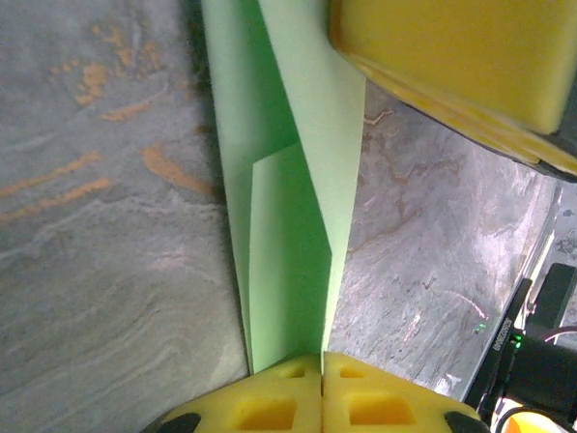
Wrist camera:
The left-right offset of the paper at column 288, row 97 with respect to the end effector is 6 millimetres to the left.
